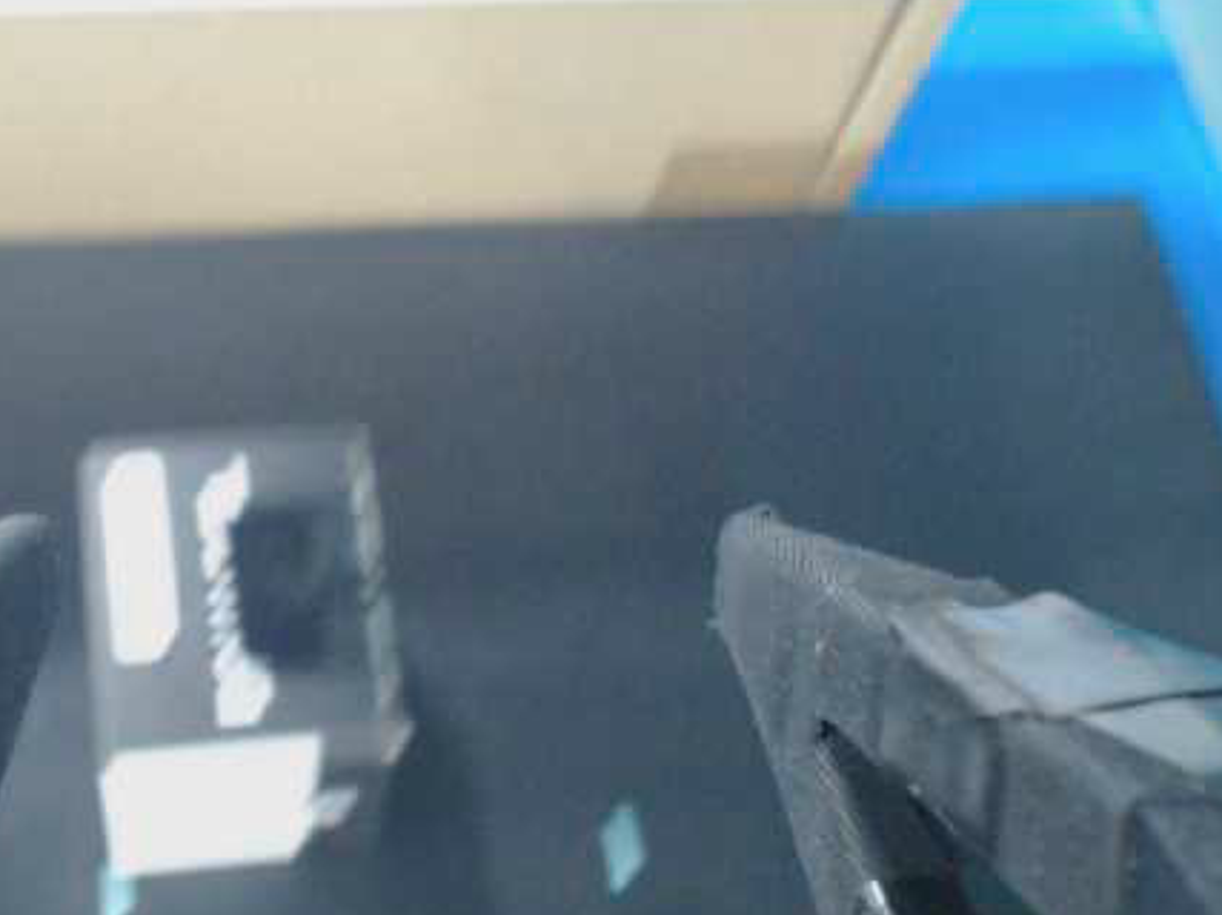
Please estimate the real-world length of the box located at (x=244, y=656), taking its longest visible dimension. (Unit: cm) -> about 8.0cm
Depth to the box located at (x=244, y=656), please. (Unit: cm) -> about 30.7cm
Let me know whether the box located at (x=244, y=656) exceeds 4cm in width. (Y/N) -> Y
